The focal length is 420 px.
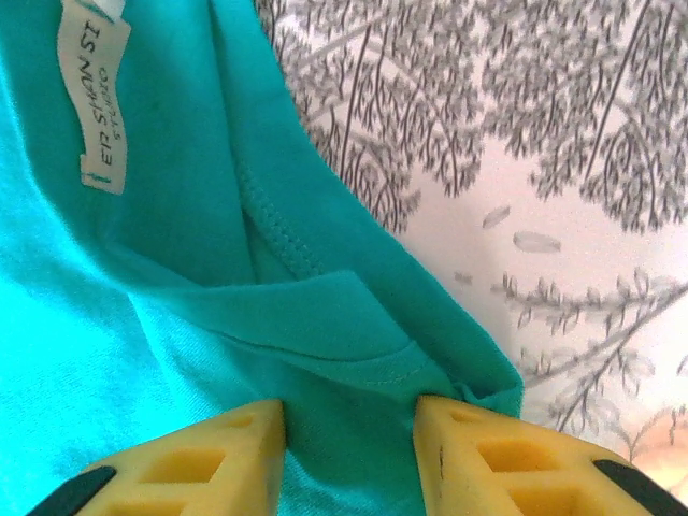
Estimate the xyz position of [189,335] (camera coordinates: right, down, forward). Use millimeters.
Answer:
(-36, 18, 95)

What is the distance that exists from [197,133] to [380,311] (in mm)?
57

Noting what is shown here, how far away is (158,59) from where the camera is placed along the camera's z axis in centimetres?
9.4

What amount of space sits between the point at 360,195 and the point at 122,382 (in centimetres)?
7.6

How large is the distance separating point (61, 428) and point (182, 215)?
0.229ft

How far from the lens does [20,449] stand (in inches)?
4.54

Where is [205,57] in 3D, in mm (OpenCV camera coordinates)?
(-31, -45, 93)

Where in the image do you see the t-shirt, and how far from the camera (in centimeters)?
(323, 323), 8.9 centimeters

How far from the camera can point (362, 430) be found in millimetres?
94

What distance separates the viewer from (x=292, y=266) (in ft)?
0.31

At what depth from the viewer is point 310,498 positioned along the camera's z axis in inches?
3.85

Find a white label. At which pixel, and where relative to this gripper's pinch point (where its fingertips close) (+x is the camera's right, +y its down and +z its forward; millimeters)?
(96, 96), offset (-57, -71, -1)

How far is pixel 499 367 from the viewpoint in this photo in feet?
0.29

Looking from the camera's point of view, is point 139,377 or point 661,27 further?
point 139,377

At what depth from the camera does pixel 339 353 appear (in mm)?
89

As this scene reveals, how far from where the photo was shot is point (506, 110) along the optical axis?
0.276 feet

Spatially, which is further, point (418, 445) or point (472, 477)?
point (418, 445)

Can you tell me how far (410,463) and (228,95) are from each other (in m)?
0.09
